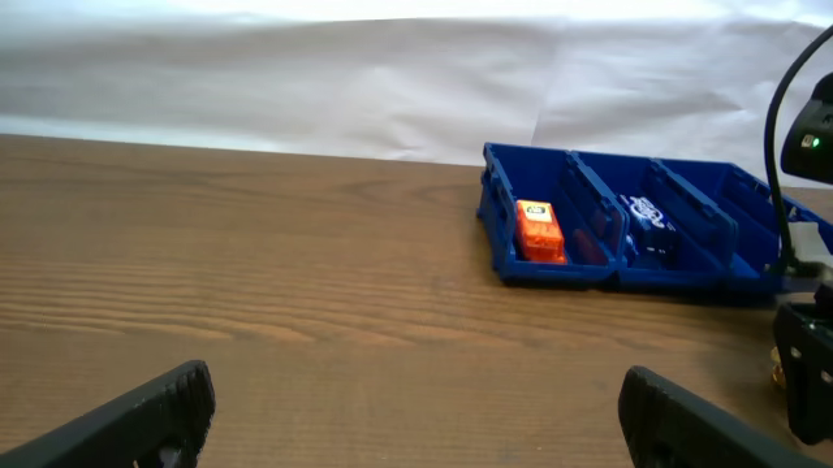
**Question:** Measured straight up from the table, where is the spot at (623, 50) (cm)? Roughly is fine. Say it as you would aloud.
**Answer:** Eighteen centimetres

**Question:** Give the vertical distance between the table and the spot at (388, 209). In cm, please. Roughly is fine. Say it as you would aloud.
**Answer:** Zero centimetres

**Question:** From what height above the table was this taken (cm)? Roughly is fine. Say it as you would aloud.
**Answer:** Twenty-five centimetres

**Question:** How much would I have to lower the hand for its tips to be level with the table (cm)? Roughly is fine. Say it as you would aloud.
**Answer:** Sixteen centimetres

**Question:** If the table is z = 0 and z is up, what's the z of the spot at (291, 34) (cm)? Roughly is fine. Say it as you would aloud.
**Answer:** Sixteen centimetres

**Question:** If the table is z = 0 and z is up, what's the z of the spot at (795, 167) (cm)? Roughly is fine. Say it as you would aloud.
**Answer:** Sixteen centimetres

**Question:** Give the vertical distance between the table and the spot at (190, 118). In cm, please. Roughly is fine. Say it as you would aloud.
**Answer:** Four centimetres

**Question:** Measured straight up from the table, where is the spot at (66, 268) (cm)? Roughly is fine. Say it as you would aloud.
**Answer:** Zero centimetres

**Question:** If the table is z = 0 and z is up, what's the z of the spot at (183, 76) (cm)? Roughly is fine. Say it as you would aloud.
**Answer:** Ten centimetres

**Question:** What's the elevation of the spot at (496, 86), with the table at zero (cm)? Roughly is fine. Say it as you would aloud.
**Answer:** Twelve centimetres

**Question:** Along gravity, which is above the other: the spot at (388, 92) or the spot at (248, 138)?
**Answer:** The spot at (388, 92)

